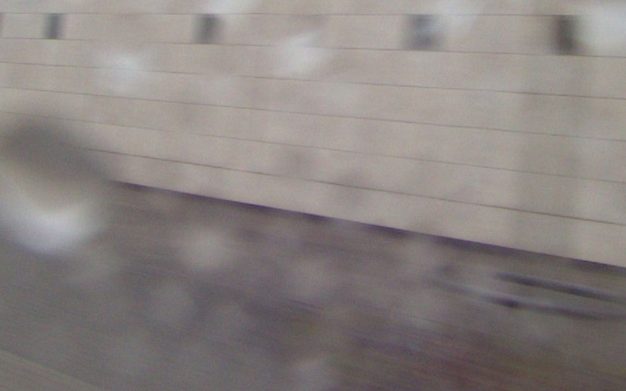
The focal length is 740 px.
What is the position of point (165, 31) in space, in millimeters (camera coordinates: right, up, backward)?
(-3170, 3398, -15801)

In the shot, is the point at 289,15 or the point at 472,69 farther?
the point at 289,15

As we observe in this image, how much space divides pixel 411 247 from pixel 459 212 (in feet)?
4.28

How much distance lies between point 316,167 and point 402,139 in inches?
71.1

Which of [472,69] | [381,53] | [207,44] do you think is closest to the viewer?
[472,69]

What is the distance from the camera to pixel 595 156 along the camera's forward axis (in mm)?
11228

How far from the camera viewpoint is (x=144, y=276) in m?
7.25

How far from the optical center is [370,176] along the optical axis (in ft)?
43.4

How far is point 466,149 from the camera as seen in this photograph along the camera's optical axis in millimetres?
12255

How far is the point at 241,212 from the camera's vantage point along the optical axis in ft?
46.3

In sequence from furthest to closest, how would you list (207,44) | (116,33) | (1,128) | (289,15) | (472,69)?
(1,128)
(116,33)
(207,44)
(289,15)
(472,69)

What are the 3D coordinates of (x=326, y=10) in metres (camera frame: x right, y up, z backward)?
(0.25, 3.32, -13.70)

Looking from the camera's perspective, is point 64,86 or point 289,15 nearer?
point 289,15

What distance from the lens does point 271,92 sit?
14.3 metres

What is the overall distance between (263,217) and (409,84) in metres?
3.50

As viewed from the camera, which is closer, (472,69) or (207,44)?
(472,69)

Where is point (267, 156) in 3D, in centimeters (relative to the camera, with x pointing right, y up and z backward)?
(-89, 74, -1440)

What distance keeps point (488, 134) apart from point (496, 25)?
5.65 feet

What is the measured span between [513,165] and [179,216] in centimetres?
544

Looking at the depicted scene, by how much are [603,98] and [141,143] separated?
374 inches

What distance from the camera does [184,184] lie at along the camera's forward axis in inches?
609

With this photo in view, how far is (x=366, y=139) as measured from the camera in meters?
13.3

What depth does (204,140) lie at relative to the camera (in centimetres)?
1521
